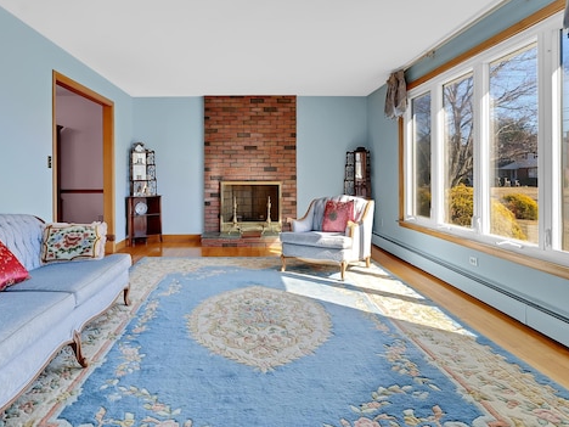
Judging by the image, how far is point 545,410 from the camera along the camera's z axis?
1.76 metres

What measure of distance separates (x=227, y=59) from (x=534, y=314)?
3.73 meters

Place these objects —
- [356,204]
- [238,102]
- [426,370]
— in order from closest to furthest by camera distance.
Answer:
[426,370] < [356,204] < [238,102]

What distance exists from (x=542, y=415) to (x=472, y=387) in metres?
0.28

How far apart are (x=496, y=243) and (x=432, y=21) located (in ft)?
6.75

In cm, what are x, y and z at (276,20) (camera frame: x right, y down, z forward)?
(-8, -173, 307)

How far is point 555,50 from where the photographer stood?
2591mm

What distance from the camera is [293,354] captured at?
7.11ft

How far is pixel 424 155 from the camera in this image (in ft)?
15.1

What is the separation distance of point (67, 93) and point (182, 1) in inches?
162

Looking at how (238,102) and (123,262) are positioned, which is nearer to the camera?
(123,262)

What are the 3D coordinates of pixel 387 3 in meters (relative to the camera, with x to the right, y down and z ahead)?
(0.81, -1.70, 2.87)

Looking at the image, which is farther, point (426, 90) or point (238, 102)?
point (238, 102)

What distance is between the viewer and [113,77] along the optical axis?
457 cm

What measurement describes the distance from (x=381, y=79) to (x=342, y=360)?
14.1ft

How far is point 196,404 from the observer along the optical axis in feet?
5.39

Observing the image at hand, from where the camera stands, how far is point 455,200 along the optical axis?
397 centimetres

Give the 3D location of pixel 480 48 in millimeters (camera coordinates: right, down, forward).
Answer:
(1726, -1481, 3272)

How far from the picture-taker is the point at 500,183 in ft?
10.8

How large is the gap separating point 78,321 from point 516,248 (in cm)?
322

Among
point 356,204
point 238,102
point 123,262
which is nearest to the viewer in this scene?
point 123,262

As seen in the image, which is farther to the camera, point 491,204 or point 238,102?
point 238,102

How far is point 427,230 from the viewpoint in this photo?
4.21m
